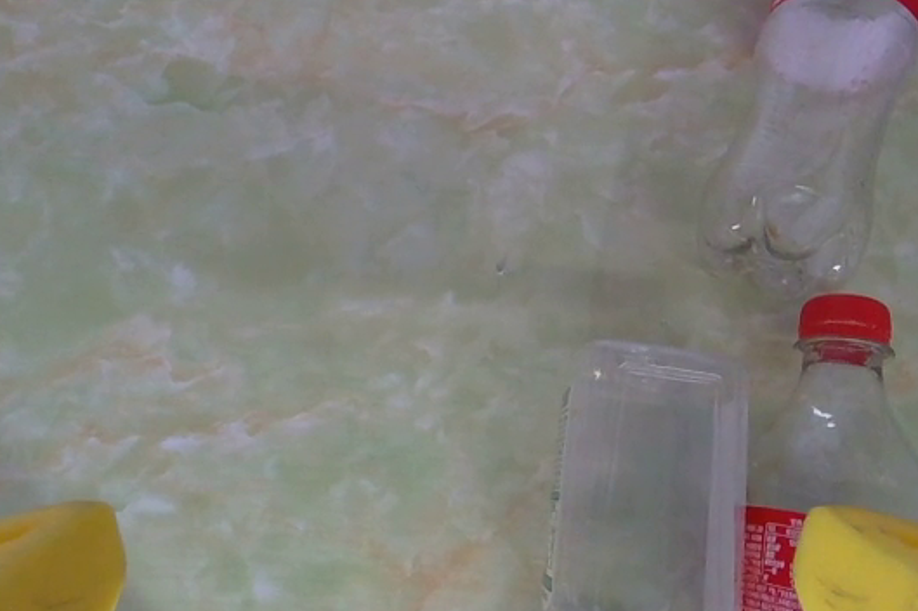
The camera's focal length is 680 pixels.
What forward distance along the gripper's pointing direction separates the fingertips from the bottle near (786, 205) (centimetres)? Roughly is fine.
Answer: 17 centimetres
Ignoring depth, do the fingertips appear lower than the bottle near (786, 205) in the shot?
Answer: yes
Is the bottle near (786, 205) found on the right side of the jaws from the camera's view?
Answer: yes
